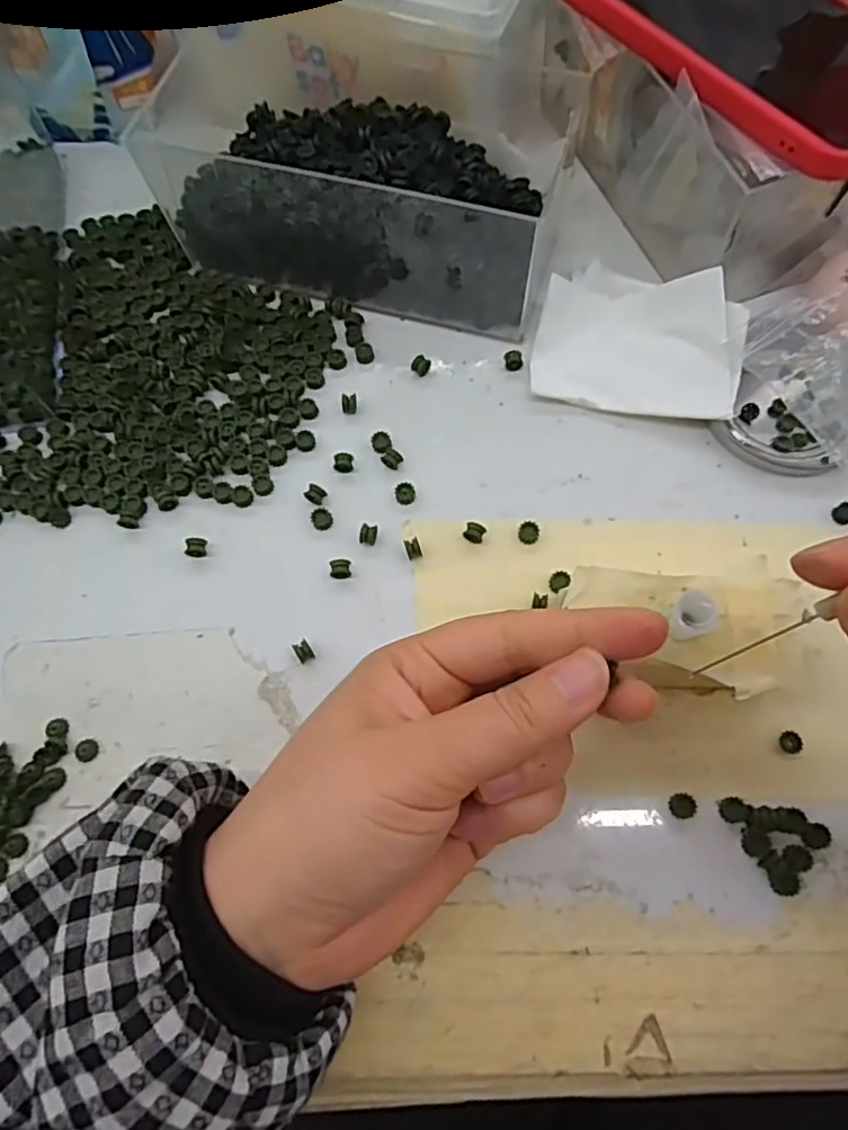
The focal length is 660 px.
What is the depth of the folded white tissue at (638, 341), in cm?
29.9
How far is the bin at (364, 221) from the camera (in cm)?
31.3
